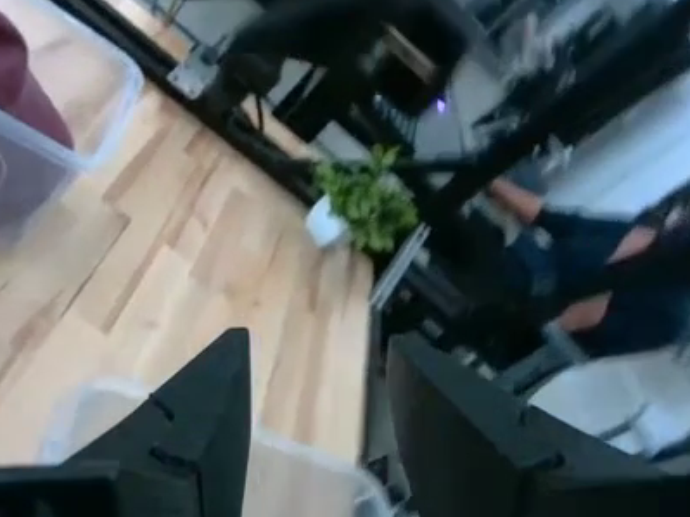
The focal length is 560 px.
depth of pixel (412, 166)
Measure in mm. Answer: roughly 842 millimetres
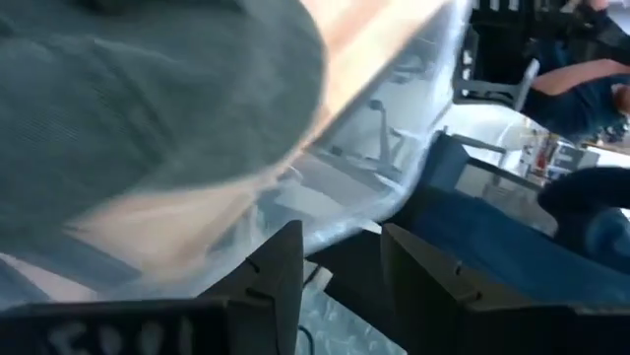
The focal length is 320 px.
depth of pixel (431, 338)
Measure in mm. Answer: roughly 71 millimetres
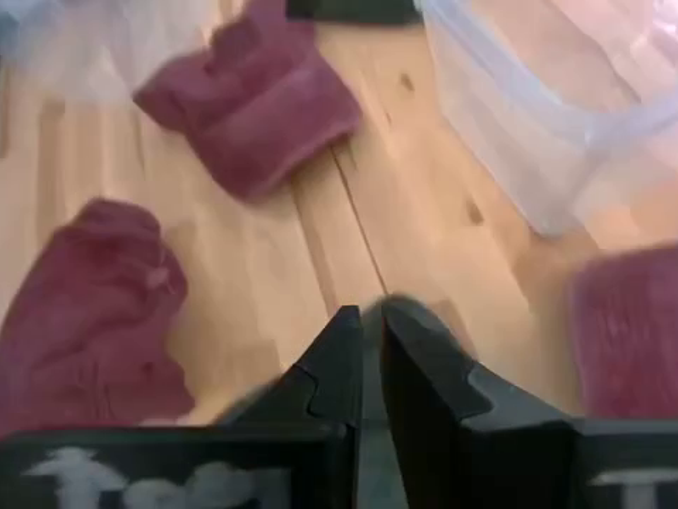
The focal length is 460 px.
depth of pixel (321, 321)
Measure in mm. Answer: roughly 337 millimetres
